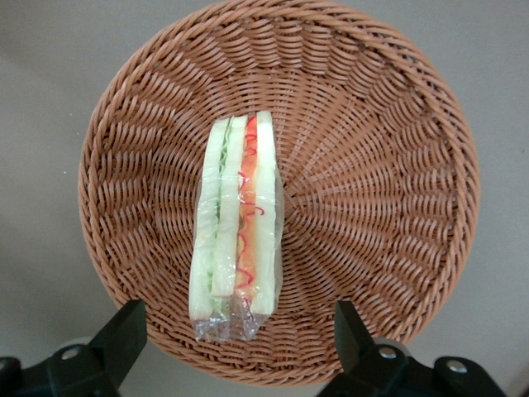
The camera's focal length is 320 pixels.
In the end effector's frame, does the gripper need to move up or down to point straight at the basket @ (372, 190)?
Up.
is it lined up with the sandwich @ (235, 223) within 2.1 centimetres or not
Nope.
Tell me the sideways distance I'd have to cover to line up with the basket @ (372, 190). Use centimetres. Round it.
Right: 10 centimetres.
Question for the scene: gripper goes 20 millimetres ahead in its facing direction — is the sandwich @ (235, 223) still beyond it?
Yep.
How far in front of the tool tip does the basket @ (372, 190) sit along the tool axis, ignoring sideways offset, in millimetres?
110 millimetres.
